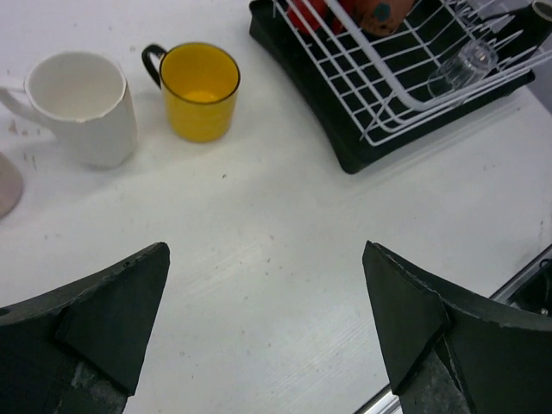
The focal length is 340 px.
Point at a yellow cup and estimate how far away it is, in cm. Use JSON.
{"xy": [200, 90], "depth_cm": 43.9}
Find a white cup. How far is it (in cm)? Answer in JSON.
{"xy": [83, 108], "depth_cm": 34.4}
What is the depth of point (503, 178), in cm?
53.5
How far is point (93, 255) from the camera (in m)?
0.357
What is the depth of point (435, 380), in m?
0.089
